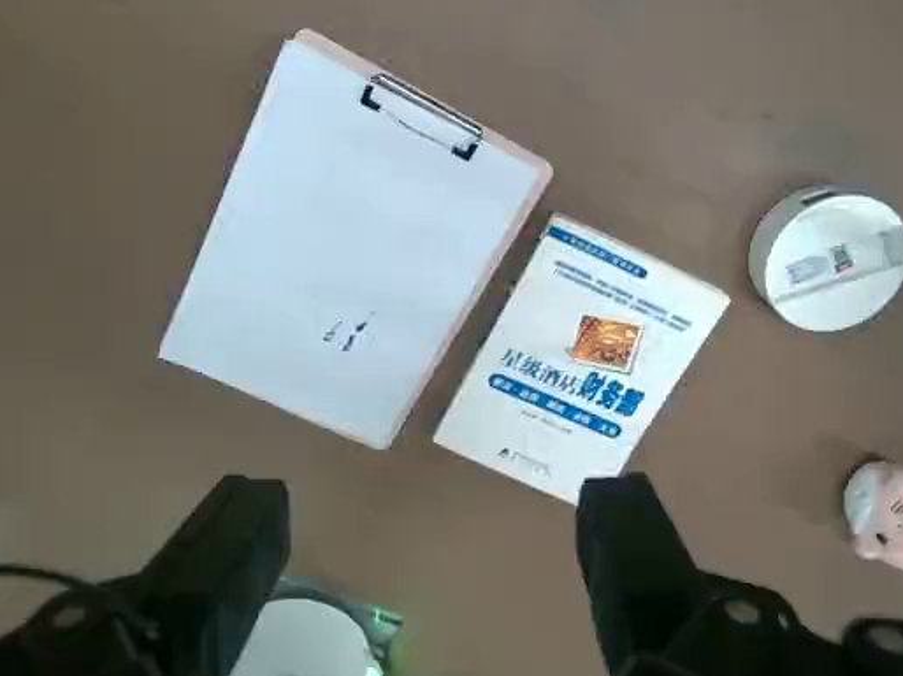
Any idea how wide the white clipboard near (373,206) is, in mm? 224 mm or so.
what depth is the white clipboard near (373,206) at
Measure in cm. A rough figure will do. That's 55 cm.
